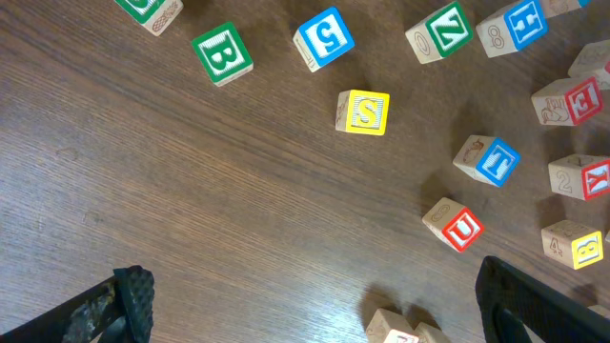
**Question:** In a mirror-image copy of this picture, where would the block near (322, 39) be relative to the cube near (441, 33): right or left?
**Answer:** right

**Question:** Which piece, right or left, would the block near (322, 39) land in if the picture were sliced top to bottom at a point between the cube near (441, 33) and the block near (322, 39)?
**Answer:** left

